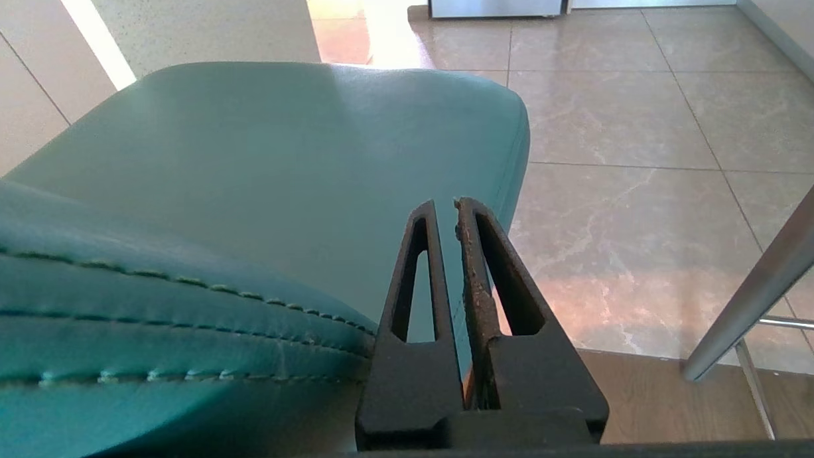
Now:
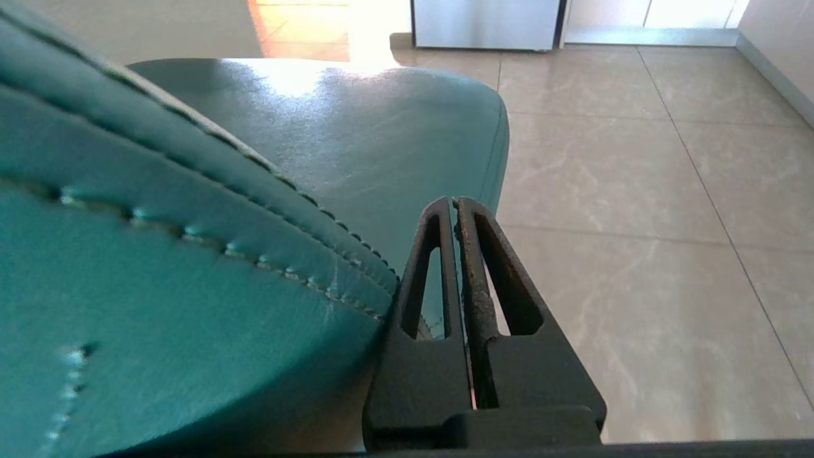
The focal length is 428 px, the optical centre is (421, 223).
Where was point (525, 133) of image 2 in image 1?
[536, 87]
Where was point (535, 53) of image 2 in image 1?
[544, 19]
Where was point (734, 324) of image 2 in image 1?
[719, 229]
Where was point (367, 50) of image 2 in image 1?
[385, 24]
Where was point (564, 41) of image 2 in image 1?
[572, 7]
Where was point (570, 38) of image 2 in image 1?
[577, 3]
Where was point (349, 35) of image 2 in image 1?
[366, 11]
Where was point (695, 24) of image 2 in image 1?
out of view
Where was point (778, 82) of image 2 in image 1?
[772, 33]
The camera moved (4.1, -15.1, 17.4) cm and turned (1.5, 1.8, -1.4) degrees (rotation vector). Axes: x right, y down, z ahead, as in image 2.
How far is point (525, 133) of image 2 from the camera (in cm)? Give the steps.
Match in image 1: (536, 87)
Lens distortion: small
Corrected for the turn = (536, 87) rotated by (-1.5, -1.8, 1.4) degrees = (524, 103)
Parallax in y = 103 - 133 = -30 px
Pixels from centre = 103 - 223 = -120 px
Depth = (focal length * move down - pixels from centre * move ahead) / parallax = (428 * (-15.1) - (-120) * 17.4) / (-30) = (-6462.8 - (-2088)) / (-30) = -4374.8 / (-30) = 145.8 cm
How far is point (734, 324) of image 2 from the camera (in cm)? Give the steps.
Match in image 1: (719, 229)
Lens distortion: small
Corrected for the turn = (719, 229) rotated by (-1.5, -1.8, 1.4) degrees = (699, 247)
Parallax in y = 247 - 324 = -77 px
Pixels from centre = 247 - 223 = 24 px
Depth = (focal length * move down - pixels from centre * move ahead) / parallax = (428 * (-15.1) - 24 * 17.4) / (-77) = (-6462.8 - 417.6) / (-77) = -6880.4 / (-77) = 89.4 cm
